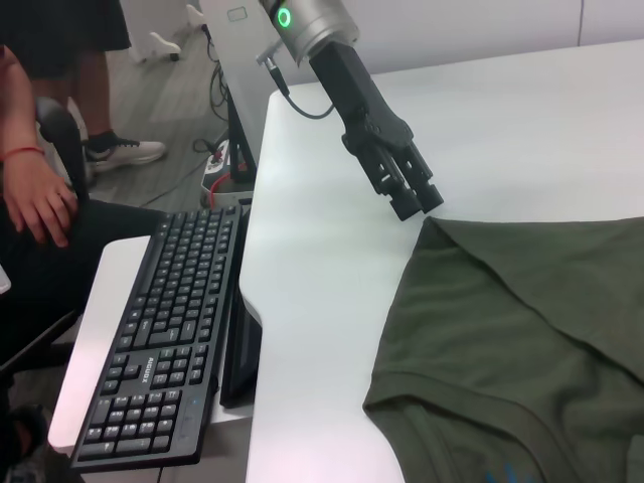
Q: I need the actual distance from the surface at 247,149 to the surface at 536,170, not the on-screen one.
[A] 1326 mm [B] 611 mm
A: [A]
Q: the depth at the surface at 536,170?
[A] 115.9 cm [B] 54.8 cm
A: [B]
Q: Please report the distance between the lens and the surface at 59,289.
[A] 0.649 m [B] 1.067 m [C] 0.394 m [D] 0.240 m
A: [B]
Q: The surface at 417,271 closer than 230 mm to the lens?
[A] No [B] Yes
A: [A]
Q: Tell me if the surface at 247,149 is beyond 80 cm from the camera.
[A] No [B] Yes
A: [B]
